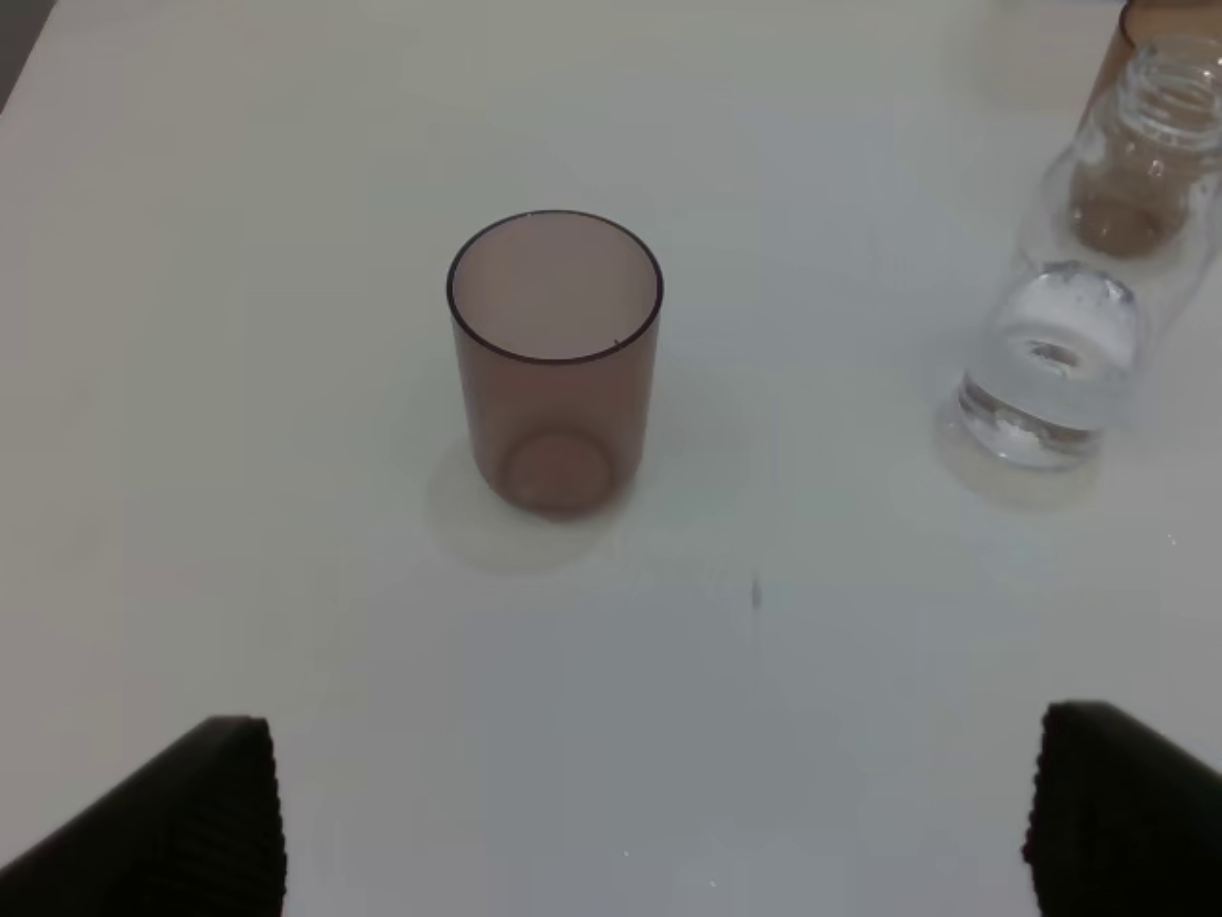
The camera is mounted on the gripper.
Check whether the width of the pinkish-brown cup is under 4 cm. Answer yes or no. no
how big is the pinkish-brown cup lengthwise The longest visible dimension of the pinkish-brown cup is 10.7 cm.
